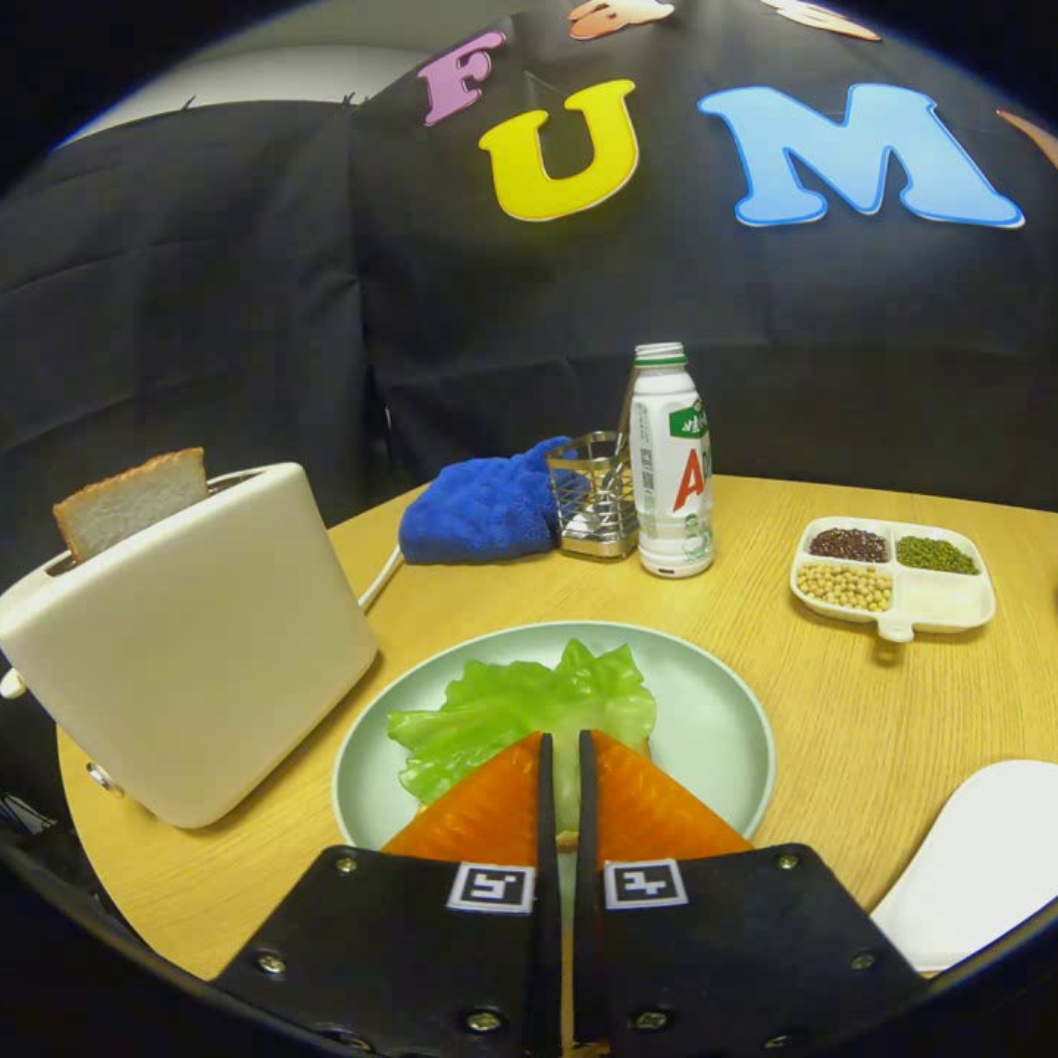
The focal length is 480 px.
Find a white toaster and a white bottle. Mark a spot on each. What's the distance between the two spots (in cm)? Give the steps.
White toaster: pixel (187, 644), depth: about 17.9 cm
White bottle: pixel (670, 460), depth: about 34.0 cm
Offset across the image: about 29.4 cm
Depth offset = 34.0 - 17.9 = 16.1 cm
Distance = sqrt(offset across the image^2 + depth offset^2) = sqrt(29.4^2 + 16.1^2) = 33.5 cm
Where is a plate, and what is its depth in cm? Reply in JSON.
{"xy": [710, 744], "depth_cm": 21.1}
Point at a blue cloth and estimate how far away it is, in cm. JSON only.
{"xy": [481, 516], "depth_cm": 45.3}
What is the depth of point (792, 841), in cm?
15.6
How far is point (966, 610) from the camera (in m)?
0.244
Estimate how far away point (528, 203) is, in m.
0.546
